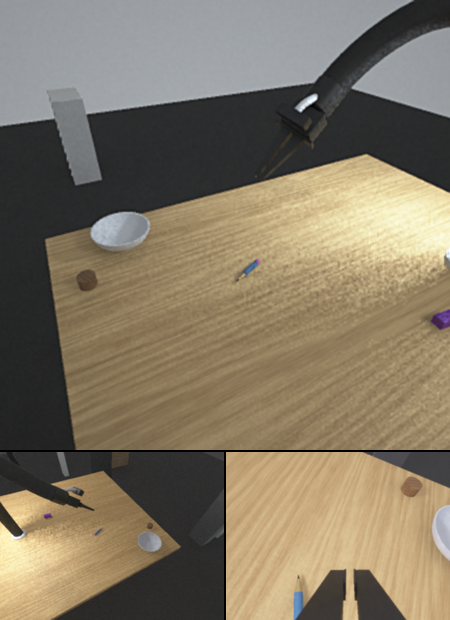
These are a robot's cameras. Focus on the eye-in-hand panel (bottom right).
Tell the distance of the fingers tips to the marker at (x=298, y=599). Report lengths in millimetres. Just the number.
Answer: 230
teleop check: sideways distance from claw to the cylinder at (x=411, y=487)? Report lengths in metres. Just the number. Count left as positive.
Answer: -0.145
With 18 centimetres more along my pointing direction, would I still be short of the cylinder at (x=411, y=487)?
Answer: yes
